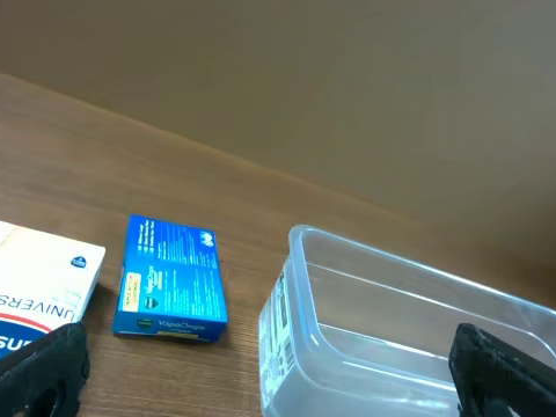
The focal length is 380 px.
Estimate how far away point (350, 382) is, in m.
0.218
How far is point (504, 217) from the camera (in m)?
0.743
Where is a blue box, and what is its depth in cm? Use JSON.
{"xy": [172, 294], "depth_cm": 28.4}
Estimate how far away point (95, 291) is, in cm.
29.7
